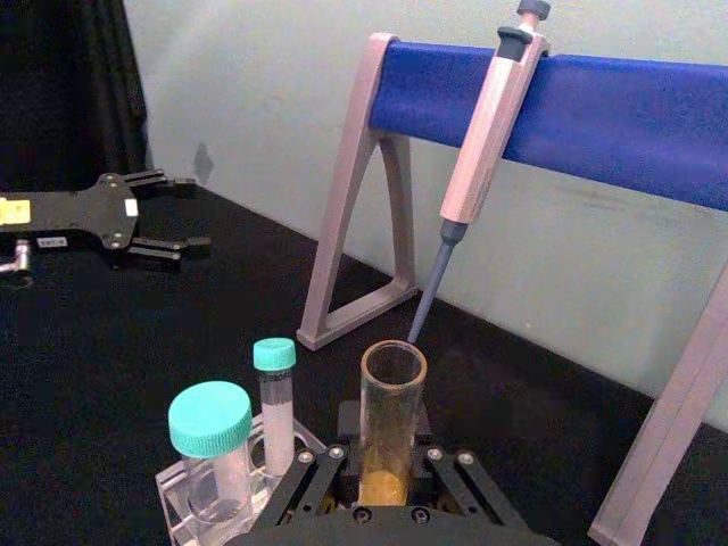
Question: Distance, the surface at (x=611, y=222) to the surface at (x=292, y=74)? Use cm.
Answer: 42.1

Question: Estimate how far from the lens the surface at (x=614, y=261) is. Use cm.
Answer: 38.5

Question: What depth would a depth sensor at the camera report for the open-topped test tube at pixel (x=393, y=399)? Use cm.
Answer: 11.7

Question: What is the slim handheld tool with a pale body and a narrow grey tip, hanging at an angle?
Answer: A pipette

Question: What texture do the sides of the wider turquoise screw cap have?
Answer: The sides of the cap have fine vertical ridges all the way around.

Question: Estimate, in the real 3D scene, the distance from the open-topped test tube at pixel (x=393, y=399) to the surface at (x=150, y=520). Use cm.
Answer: 24.4

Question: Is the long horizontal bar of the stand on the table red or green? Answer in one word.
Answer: Blue

